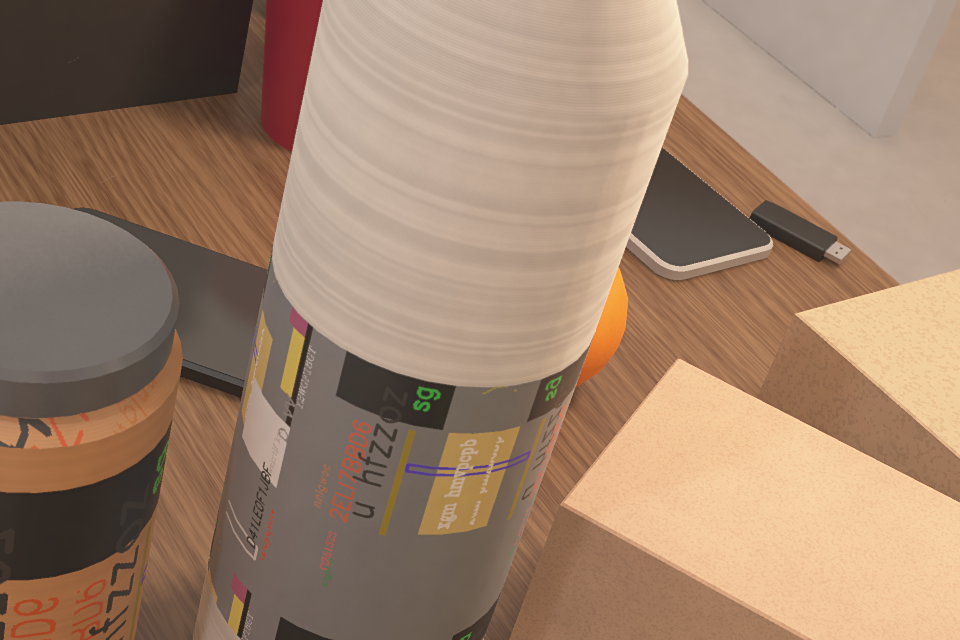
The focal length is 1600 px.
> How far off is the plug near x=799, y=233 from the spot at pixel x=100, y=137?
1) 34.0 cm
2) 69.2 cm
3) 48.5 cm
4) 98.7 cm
1)
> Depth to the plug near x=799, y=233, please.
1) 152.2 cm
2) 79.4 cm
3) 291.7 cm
2)
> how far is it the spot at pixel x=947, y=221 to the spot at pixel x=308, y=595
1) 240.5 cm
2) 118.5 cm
1)
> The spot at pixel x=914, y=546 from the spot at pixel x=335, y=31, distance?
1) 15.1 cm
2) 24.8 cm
2)
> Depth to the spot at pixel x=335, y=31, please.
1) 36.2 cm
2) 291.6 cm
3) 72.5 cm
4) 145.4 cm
1)
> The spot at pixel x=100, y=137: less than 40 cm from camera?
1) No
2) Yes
1)
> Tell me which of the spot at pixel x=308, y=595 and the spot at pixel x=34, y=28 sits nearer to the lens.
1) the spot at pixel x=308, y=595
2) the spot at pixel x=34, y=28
1)
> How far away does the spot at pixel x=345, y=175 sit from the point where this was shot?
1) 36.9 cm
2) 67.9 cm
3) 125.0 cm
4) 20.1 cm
1)
